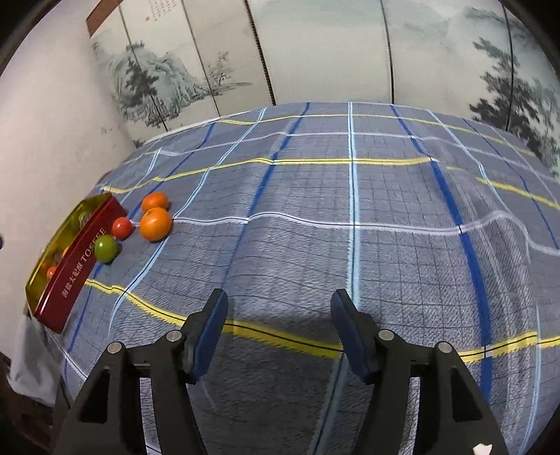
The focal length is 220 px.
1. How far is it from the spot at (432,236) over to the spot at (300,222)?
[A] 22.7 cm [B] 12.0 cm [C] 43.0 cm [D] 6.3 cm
[B] 12.0 cm
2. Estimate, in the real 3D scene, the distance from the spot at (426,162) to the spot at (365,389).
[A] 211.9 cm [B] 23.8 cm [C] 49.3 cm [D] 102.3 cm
[B] 23.8 cm
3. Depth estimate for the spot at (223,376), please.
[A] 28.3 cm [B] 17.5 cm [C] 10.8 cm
[C] 10.8 cm
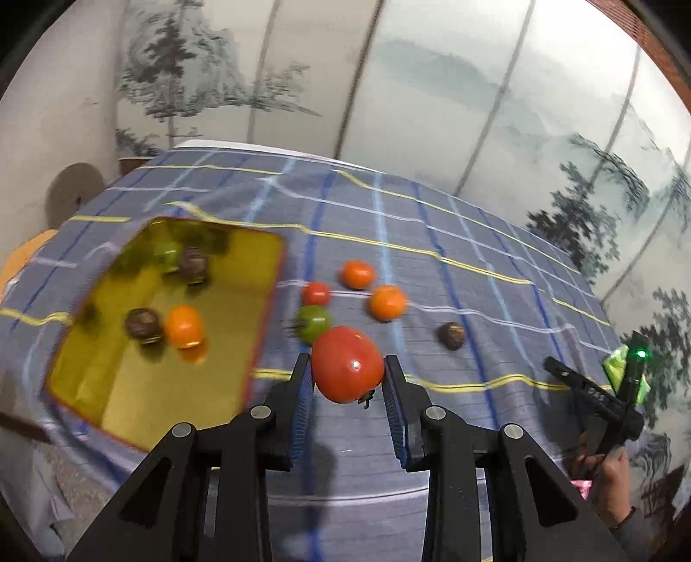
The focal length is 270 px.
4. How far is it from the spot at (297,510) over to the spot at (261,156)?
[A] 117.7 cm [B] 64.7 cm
[B] 64.7 cm
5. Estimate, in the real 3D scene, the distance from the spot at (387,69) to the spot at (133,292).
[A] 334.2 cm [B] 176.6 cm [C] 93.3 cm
[C] 93.3 cm
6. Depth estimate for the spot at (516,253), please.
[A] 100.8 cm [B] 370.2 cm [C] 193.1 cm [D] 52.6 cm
[D] 52.6 cm
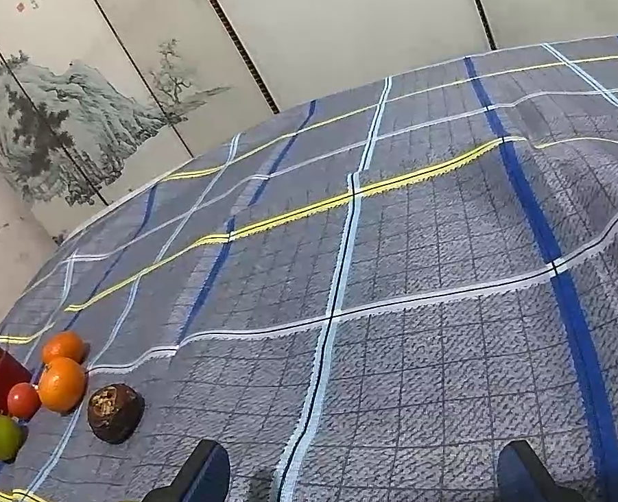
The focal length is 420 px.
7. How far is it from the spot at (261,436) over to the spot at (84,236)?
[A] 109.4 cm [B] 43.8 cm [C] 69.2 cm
[C] 69.2 cm
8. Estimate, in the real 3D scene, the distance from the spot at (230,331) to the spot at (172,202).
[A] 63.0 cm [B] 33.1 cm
[B] 33.1 cm
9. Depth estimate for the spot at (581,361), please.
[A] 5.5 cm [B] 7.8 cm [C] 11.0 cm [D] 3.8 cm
[C] 11.0 cm
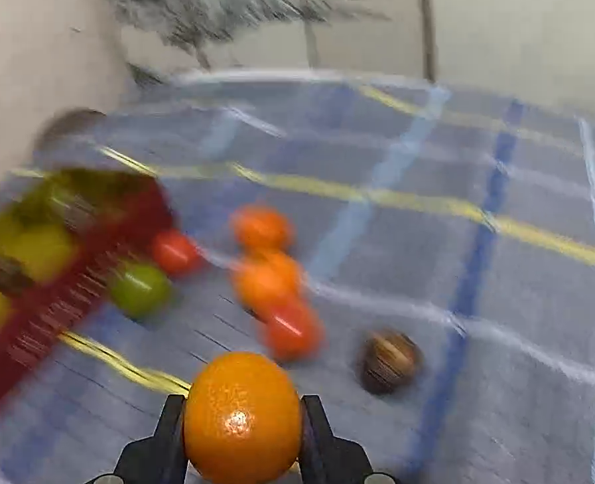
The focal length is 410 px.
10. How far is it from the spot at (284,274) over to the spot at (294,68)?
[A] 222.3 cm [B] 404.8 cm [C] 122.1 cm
[C] 122.1 cm
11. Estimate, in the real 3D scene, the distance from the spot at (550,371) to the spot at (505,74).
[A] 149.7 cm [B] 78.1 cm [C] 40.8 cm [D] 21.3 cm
[B] 78.1 cm
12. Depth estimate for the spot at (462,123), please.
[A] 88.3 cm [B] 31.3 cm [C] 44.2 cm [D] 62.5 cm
[C] 44.2 cm
